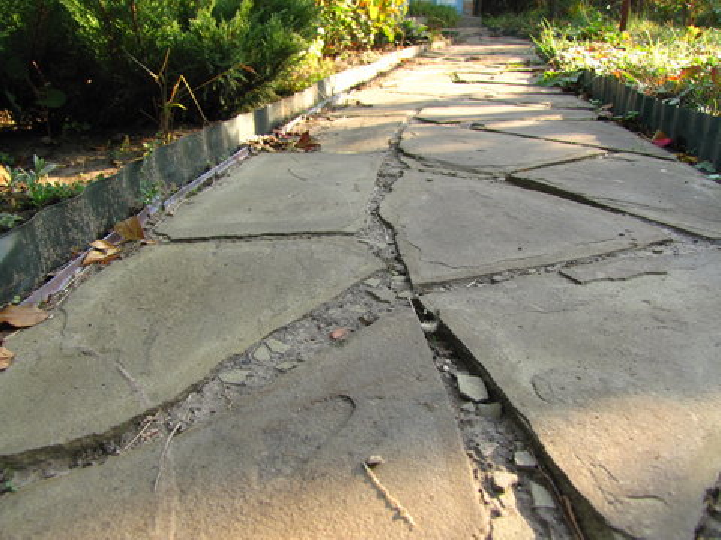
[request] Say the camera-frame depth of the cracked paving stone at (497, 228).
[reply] 42.6 inches
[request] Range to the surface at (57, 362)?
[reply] 32.6 inches
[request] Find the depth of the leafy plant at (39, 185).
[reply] 42.9 inches
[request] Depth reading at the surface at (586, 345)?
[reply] 31.7 inches
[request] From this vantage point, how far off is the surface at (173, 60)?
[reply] 58.2 inches
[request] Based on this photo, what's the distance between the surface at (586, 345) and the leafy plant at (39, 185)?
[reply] 32.0 inches
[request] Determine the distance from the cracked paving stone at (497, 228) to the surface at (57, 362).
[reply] 24.7 inches
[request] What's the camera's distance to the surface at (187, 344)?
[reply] 33.3 inches
